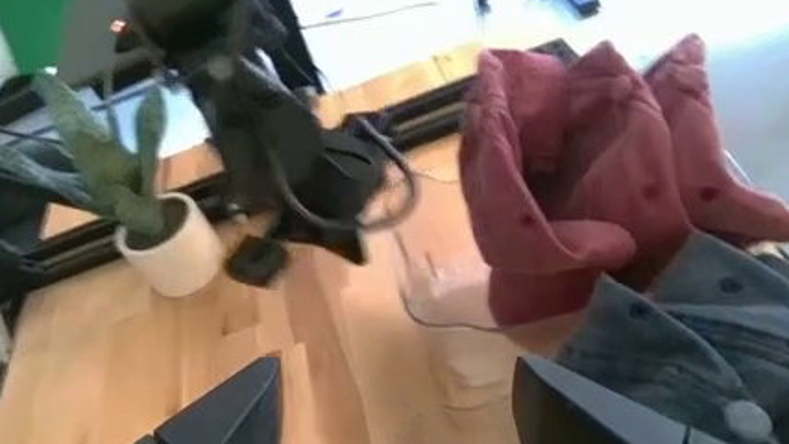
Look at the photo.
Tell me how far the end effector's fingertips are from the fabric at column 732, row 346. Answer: approx 23.4 centimetres
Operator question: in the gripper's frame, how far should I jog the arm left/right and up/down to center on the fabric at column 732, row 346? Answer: 16.5 centimetres to the right and 7.1 centimetres down
